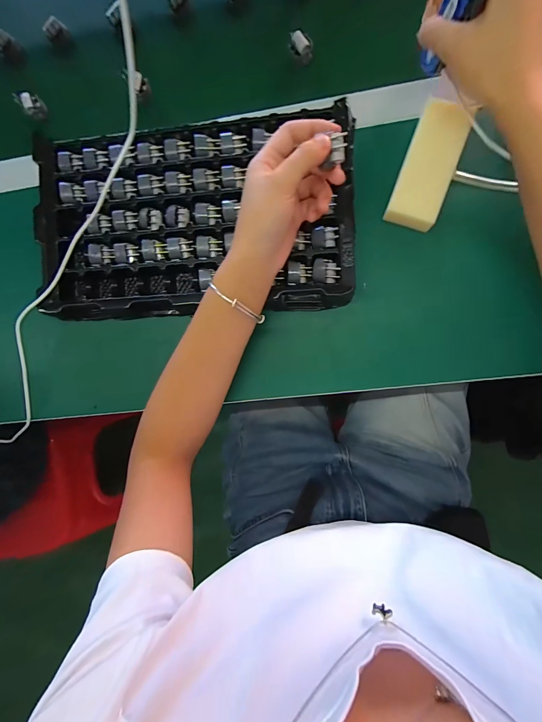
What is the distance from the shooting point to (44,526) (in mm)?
662

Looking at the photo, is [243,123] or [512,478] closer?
[243,123]

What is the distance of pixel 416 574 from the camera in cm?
25.5

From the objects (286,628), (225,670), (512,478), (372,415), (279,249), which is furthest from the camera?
(512,478)

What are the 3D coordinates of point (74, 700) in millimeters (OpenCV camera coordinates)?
(-108, 186, 178)

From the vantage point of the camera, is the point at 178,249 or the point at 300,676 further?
the point at 178,249

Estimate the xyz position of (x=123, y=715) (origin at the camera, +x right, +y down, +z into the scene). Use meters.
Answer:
(-0.077, 0.185, 0.169)

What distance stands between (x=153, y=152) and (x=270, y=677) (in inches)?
19.27

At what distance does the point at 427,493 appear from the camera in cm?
47.4

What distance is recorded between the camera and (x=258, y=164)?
288 mm

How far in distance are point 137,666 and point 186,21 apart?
25.11 inches

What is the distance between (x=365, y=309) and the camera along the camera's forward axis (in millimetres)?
372

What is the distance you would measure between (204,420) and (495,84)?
40.4cm

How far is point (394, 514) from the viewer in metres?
0.427

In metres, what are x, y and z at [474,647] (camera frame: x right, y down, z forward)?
(0.122, 0.172, 0.195)

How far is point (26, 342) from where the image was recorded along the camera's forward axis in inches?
14.83

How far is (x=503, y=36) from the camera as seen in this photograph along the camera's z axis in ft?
0.886

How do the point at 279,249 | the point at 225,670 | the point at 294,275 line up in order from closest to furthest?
the point at 225,670 → the point at 279,249 → the point at 294,275

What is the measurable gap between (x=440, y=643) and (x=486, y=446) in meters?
0.611

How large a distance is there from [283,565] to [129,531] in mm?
144

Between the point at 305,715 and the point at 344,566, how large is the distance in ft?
0.378

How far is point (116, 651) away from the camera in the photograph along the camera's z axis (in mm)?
196

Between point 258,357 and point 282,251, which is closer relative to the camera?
point 282,251
